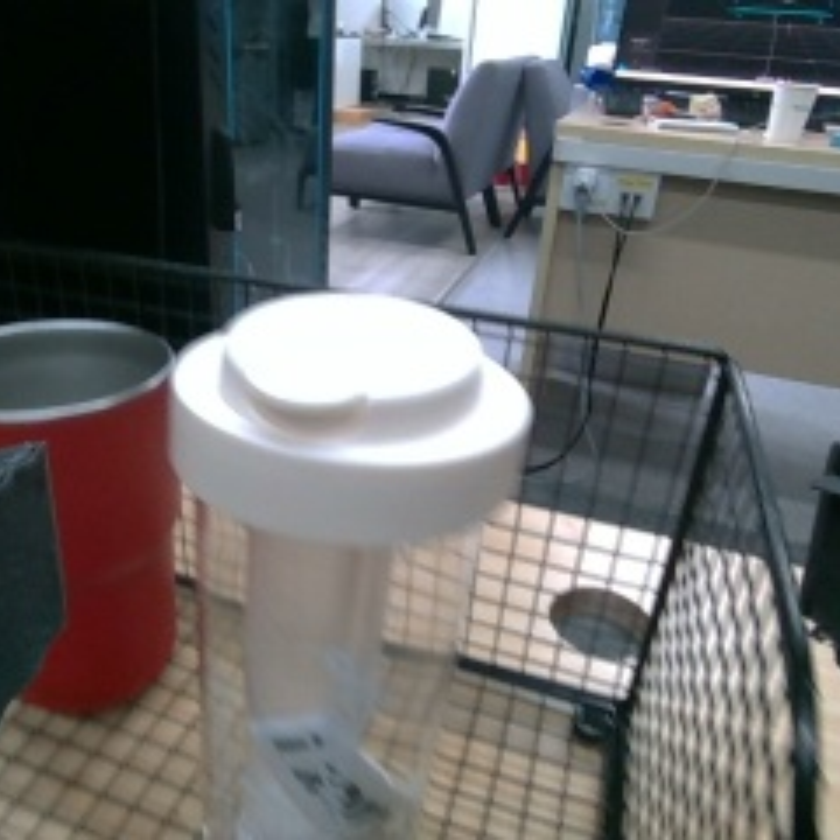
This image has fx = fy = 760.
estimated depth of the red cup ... 0.296 m
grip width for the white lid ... 0.078 m
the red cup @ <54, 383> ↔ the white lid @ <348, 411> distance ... 0.188 m
